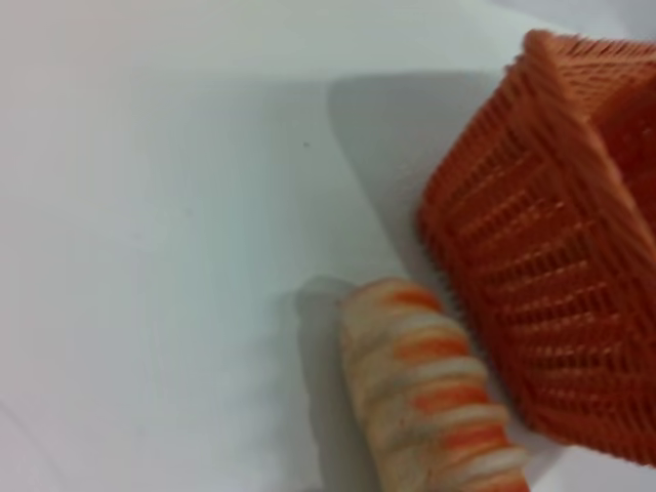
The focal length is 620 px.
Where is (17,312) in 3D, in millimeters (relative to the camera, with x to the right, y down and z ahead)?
(-82, 17, 171)

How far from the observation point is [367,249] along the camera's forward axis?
11.12 inches

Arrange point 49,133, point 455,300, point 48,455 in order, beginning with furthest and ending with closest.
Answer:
point 455,300 > point 49,133 > point 48,455

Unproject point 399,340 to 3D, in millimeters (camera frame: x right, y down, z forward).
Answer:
(28, 33, 223)

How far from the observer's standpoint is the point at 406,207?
315 mm

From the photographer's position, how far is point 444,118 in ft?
1.245

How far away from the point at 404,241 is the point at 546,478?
134mm

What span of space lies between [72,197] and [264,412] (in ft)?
0.307

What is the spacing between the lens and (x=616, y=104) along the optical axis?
1.339ft

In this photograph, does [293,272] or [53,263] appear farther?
[293,272]

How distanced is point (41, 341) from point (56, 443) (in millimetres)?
27

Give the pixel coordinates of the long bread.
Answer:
(429, 395)

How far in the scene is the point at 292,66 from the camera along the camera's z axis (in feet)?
0.978

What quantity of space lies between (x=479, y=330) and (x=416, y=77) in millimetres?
166

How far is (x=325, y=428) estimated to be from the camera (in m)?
0.225

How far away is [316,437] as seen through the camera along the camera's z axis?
221 mm

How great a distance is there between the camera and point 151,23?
9.71 inches

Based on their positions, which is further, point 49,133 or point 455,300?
point 455,300
